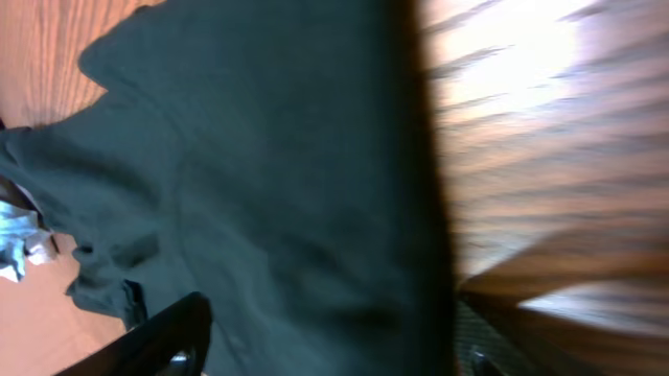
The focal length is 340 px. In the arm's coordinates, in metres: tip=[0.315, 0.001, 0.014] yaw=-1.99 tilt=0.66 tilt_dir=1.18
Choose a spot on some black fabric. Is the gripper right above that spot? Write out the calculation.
Black fabric: at (235, 186)
Going straight down, the gripper lands at: (368, 274)
Gap right in the image: about -0.068 m
Gap up in the image: about 0.011 m
Image right, in the arm's axes = (cos(yaw), sin(yaw)) = (cos(-1.99), sin(-1.99)) = (-0.407, -0.913)
Image up, in the arm's axes = (-sin(yaw), cos(yaw)) = (0.913, -0.407)
Move = gap right * image right + gap up * image up = -0.068 * (-0.407, -0.913) + 0.011 * (0.913, -0.407) = (0.038, 0.058) m
Target = tip + move = (0.315, 0.001) + (0.038, 0.058) = (0.353, 0.059) m
Distance to move = sqrt(0.038^2 + 0.058^2) = 0.069 m
Lined up (within 0.02 m)? 0.069 >= 0.02, so no
